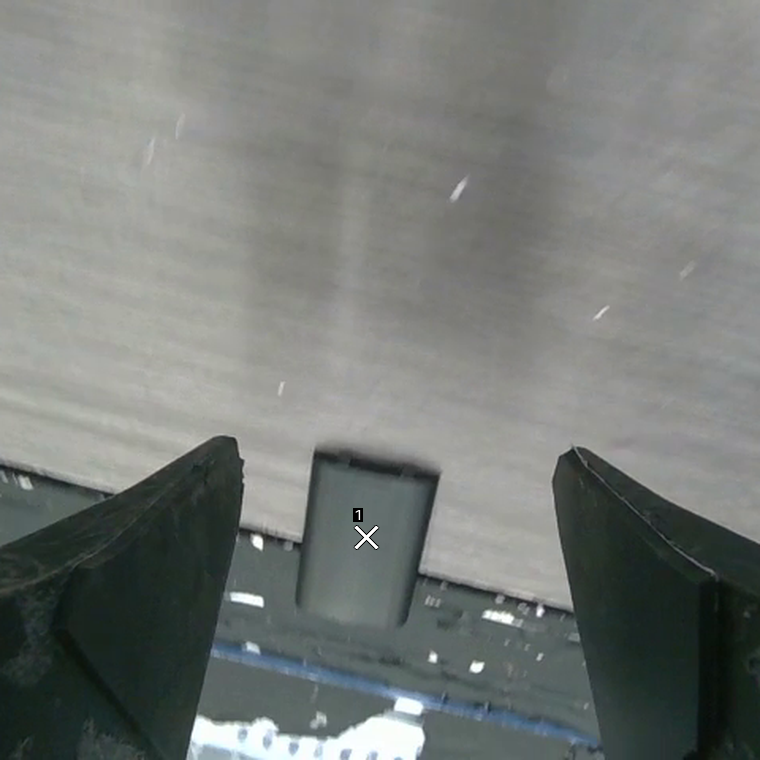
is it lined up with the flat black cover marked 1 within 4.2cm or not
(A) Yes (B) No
B
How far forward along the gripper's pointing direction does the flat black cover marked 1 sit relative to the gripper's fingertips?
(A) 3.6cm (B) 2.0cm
B
